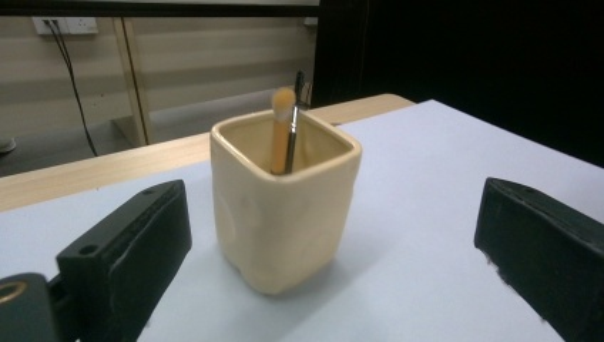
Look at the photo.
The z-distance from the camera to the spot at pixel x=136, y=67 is 1244 millimeters.
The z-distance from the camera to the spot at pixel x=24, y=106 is 1055 millimeters.
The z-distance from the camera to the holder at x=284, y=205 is 174 millimeters.
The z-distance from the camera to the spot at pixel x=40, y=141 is 1418 millimeters.
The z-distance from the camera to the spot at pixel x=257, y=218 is 185 millimeters.
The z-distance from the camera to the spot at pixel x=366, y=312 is 228 millimeters.
